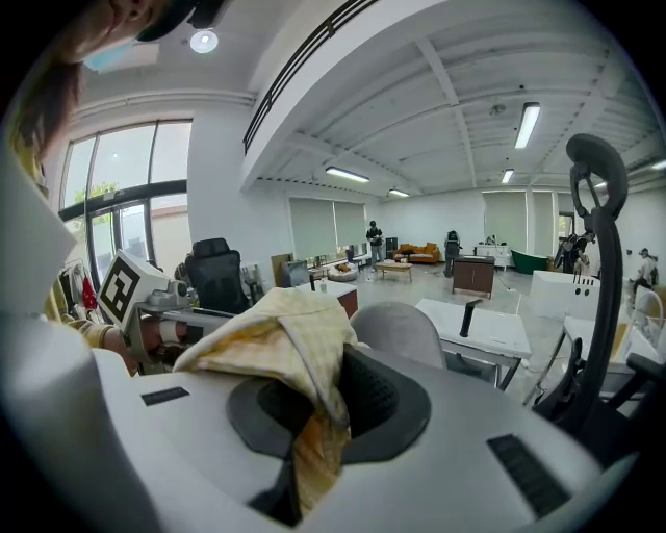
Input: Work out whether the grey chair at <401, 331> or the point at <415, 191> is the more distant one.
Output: I think the point at <415, 191>.
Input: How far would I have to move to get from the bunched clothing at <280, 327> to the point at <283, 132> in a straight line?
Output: Just about 227 cm.
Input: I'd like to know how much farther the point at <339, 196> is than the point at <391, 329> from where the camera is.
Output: Approximately 458 cm.
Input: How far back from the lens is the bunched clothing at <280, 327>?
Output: Close to 8 cm.
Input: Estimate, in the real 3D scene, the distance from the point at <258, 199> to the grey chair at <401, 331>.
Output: roughly 401 cm
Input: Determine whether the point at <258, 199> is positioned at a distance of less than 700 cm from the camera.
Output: Yes
